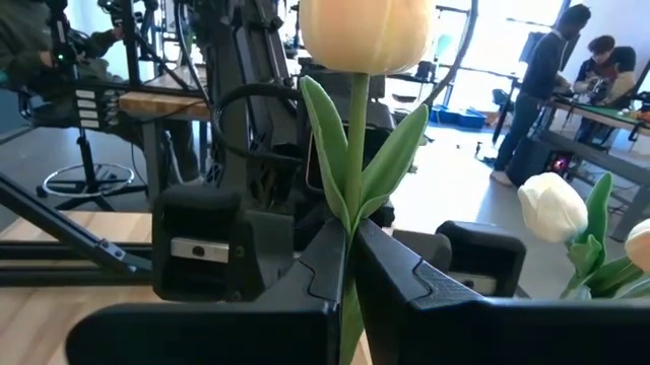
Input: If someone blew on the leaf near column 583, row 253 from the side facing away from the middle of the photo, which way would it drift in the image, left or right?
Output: left
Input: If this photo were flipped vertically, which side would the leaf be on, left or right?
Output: right
